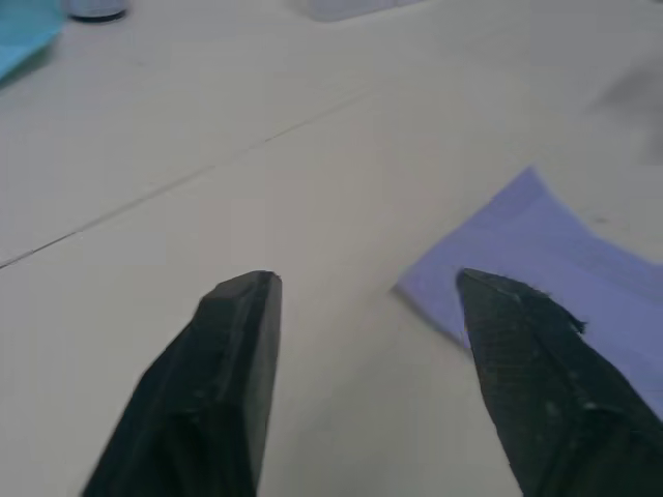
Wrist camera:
Between the spot at pixel x=35, y=260 and the spot at pixel x=505, y=196, the one that comes first in depth is the spot at pixel x=35, y=260.
The segment joining the spot at pixel x=406, y=313 and the spot at pixel x=267, y=404 has a length of 115 mm.
Looking through the camera, the spot at pixel x=406, y=313 is about 185 mm away.
